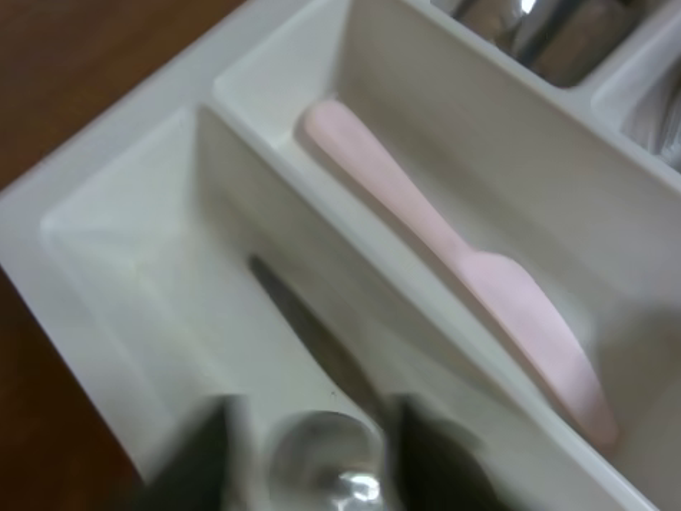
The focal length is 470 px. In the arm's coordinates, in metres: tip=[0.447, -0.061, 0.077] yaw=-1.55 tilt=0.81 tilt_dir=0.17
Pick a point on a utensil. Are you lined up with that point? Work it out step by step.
Utensil: at (502, 294)
Going straight down, the gripper lands at: (347, 419)
Gap right in the picture: about 0.060 m
Gap up in the picture: about 0.046 m
Picture right, in the arm's axes = (cos(yaw), sin(yaw)) = (cos(-1.55), sin(-1.55)) = (0.021, -1.000)
Picture up, in the arm's axes = (-sin(yaw), cos(yaw)) = (1.000, 0.021)
Move = gap right * picture right + gap up * picture up = 0.060 * (0.021, -1.000) + 0.046 * (1.000, 0.021) = (0.047, -0.059) m
New position = tip + move = (0.447, -0.061) + (0.047, -0.059) = (0.494, -0.120) m
Length of the move = sqrt(0.047^2 + (-0.059)^2) = 0.075 m
Lined up (within 0.02 m)? 0.075 >= 0.02, so no
